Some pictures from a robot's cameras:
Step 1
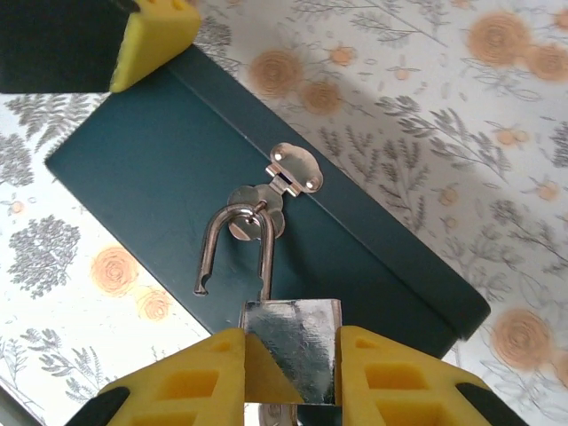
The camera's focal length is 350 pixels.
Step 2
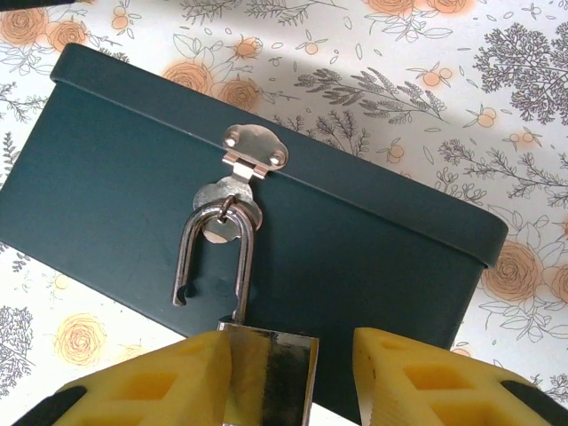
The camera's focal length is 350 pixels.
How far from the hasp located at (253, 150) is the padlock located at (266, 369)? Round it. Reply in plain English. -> As the crow flies, the padlock located at (266, 369) to the hasp located at (253, 150) is 7 cm.
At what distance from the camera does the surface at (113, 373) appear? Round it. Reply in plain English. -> Measured from the camera, the surface at (113, 373) is 7 cm away.
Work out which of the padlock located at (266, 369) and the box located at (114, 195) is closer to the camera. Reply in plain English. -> Looking at the padlock located at (266, 369) and the box located at (114, 195), the camera sits closer to the padlock.
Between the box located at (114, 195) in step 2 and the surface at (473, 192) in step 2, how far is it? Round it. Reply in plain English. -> The surface at (473, 192) in step 2 and the box located at (114, 195) in step 2 are 22 cm apart.
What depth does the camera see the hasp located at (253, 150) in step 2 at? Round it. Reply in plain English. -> The hasp located at (253, 150) in step 2 is at a depth of 11 cm.
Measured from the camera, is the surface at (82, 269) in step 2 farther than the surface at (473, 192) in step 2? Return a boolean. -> false
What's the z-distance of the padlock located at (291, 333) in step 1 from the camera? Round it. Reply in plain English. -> The depth of the padlock located at (291, 333) in step 1 is 9 cm.
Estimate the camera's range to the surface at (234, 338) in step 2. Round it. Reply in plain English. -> The surface at (234, 338) in step 2 is at a depth of 9 cm.
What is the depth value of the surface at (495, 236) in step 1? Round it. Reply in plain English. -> The camera sees the surface at (495, 236) in step 1 at a depth of 24 cm.
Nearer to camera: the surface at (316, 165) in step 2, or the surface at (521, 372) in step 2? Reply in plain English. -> Weighing the surface at (316, 165) in step 2 against the surface at (521, 372) in step 2 for camera distance, the nearer is the surface at (316, 165) in step 2.
